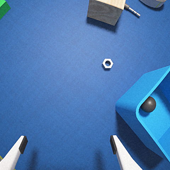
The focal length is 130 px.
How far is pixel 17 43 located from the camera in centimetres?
21.4

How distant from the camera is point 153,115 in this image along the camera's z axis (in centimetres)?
22.0

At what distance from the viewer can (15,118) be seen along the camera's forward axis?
0.204m

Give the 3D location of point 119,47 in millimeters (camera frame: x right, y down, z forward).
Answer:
(65, -69, 228)

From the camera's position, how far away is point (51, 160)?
7.99 inches

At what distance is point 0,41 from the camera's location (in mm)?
212

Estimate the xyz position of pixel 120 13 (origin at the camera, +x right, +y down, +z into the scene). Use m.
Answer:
(0.059, -0.119, 0.188)

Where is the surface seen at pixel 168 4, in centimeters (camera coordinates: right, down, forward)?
(22.6, -21.6, 25.2)

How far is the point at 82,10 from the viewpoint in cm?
22.9

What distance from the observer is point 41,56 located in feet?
0.709

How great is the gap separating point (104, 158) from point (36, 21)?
0.293m

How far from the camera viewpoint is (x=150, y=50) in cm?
23.4

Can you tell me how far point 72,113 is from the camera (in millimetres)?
213
